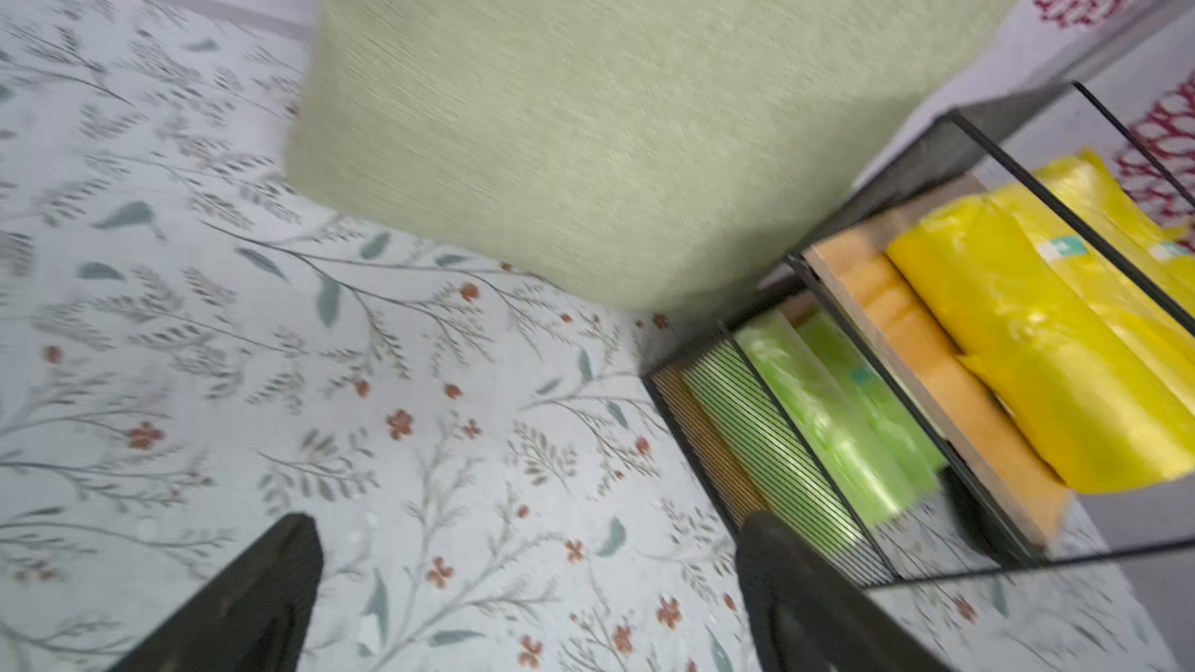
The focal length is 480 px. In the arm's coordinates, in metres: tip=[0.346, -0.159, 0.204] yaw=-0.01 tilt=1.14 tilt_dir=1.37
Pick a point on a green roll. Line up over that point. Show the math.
Green roll: at (878, 488)
Going straight down, the gripper lands at: (397, 600)
Error right in the picture: about 0.295 m
Error up in the picture: about 0.059 m
Picture right, in the arm's axes = (cos(yaw), sin(yaw)) = (cos(-0.01), sin(-0.01)) = (1.000, -0.010)
Picture up, in the arm's axes = (-sin(yaw), cos(yaw)) = (0.010, 1.000)
Move = error right * picture right + error up * picture up = 0.295 * (1.000, -0.010) + 0.059 * (0.010, 1.000) = (0.296, 0.056) m
Target = tip + move = (0.346, -0.159) + (0.296, 0.056) = (0.642, -0.103) m
Distance to move = sqrt(0.296^2 + 0.056^2) = 0.301 m
Already lined up (within 0.02 m)? 0.301 >= 0.02, so no
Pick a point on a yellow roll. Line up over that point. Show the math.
Yellow roll: at (986, 270)
Going straight down, the gripper lands at: (397, 600)
Error right in the picture: about 0.230 m
Error up in the picture: about 0.118 m
Picture right, in the arm's axes = (cos(yaw), sin(yaw)) = (cos(-0.01), sin(-0.01)) = (1.000, -0.010)
Picture up, in the arm's axes = (-sin(yaw), cos(yaw)) = (0.010, 1.000)
Move = error right * picture right + error up * picture up = 0.230 * (1.000, -0.010) + 0.118 * (0.010, 1.000) = (0.231, 0.116) m
Target = tip + move = (0.346, -0.159) + (0.231, 0.116) = (0.577, -0.043) m
Distance to move = sqrt(0.231^2 + 0.116^2) = 0.258 m
Already lined up (within 0.02 m)? 0.258 >= 0.02, so no
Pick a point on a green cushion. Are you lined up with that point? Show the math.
Green cushion: at (632, 43)
Going straight down, the gripper lands at: (397, 600)
Error right in the picture: about 0.044 m
Error up in the picture: about 0.189 m
Picture right, in the arm's axes = (cos(yaw), sin(yaw)) = (cos(-0.01), sin(-0.01)) = (1.000, -0.010)
Picture up, in the arm's axes = (-sin(yaw), cos(yaw)) = (0.010, 1.000)
Move = error right * picture right + error up * picture up = 0.044 * (1.000, -0.010) + 0.189 * (0.010, 1.000) = (0.046, 0.189) m
Target = tip + move = (0.346, -0.159) + (0.046, 0.189) = (0.392, 0.030) m
Distance to move = sqrt(0.046^2 + 0.189^2) = 0.195 m
Lined up (within 0.02 m)? 0.195 >= 0.02, so no
